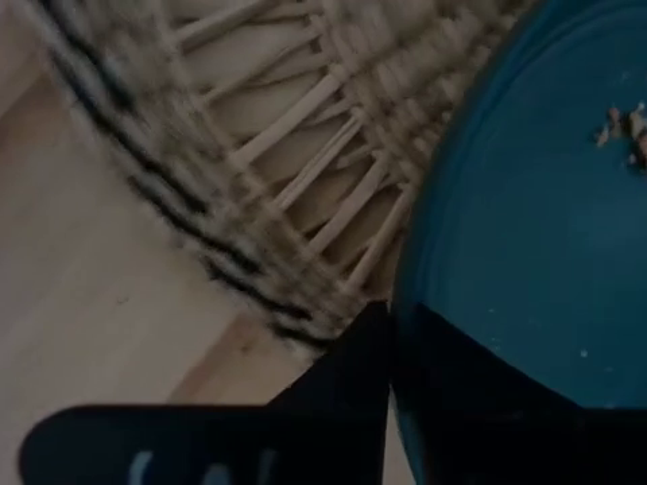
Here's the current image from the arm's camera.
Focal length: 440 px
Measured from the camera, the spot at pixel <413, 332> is 3.4 in away.
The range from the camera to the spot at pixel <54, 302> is 4.7 in.
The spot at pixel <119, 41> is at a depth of 3.9 in.
